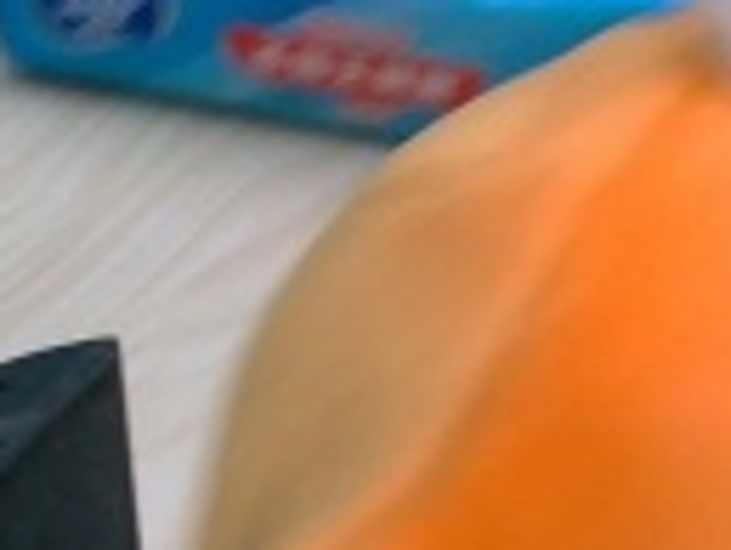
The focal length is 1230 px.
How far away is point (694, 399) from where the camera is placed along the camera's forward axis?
9.5cm

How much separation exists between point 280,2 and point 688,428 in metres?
0.21

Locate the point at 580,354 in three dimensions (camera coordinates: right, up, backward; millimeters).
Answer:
(18, -6, -98)

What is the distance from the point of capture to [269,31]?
0.29 meters

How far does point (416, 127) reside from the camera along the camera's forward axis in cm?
29.8

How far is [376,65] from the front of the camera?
289 millimetres

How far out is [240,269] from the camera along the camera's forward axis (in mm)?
276

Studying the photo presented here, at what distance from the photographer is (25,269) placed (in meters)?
0.28

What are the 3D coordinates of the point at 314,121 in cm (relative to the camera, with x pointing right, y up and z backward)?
(-1.1, 3.7, -30.8)

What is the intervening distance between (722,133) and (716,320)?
0.02 meters

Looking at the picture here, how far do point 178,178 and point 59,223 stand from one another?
0.03 metres

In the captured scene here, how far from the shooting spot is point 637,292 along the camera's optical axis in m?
0.10

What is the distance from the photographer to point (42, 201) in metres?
0.29

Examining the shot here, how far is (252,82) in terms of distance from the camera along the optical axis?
30.2cm

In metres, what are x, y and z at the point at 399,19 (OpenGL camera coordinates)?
(0.009, 0.057, -0.280)
